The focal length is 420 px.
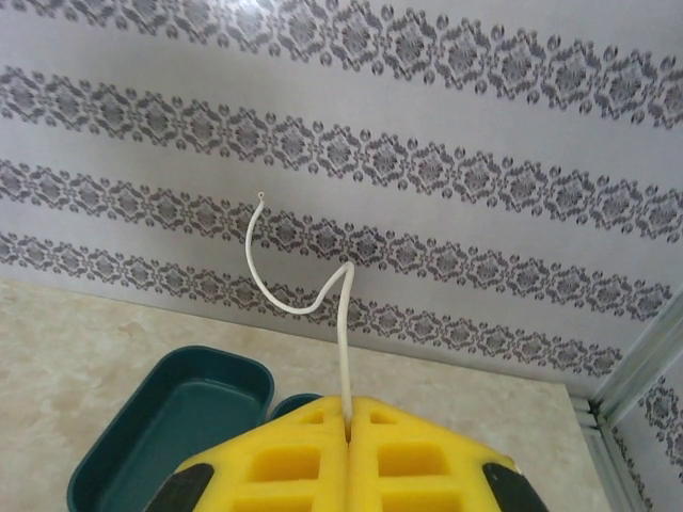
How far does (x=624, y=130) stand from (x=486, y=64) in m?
0.18

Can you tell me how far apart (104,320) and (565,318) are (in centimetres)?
73.9

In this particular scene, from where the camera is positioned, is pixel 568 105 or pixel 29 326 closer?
pixel 568 105

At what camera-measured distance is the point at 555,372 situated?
27.78 inches

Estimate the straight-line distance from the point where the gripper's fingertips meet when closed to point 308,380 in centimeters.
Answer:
58.4

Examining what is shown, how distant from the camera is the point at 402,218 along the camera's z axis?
57.8cm

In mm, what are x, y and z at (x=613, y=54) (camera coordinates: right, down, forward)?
(285, -216, 436)

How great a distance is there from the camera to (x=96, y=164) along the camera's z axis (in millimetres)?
587

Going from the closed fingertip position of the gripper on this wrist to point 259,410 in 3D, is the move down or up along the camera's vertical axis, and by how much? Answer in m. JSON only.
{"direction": "down", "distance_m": 0.177}

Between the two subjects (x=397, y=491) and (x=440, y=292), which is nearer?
(x=397, y=491)

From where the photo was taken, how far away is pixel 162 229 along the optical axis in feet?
2.10

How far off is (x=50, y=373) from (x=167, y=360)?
0.18 m

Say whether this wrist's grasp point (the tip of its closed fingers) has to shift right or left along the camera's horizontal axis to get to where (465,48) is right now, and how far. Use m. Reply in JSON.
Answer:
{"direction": "right", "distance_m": 0.134}

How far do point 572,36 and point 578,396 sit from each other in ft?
1.91

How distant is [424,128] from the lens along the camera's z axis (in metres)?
0.51

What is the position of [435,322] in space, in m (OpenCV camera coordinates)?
(0.152, 0.100, 0.677)

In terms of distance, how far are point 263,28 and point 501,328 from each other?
1.770 ft

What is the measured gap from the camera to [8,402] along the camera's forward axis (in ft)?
1.83

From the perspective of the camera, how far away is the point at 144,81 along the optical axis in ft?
1.69

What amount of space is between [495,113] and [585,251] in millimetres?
236

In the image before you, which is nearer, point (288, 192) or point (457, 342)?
point (288, 192)

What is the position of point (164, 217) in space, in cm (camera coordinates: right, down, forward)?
(-26.4, -6.5, 62.4)

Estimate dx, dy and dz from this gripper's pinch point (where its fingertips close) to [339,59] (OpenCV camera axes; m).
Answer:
(-0.003, -0.263, 0.380)

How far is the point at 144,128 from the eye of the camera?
549 mm

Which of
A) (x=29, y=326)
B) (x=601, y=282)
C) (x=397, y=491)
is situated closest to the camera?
(x=397, y=491)

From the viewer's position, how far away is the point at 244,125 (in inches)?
20.89

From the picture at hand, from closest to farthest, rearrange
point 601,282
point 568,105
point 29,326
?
point 568,105 → point 601,282 → point 29,326
